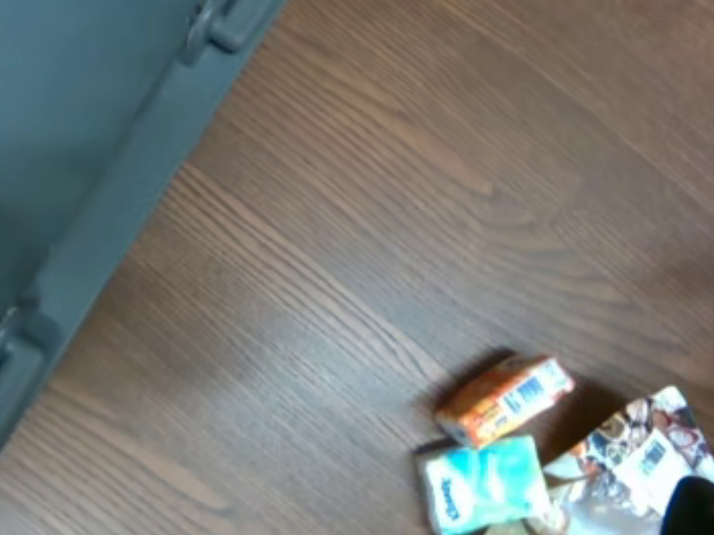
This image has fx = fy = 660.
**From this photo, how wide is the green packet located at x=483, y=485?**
4.8 cm.

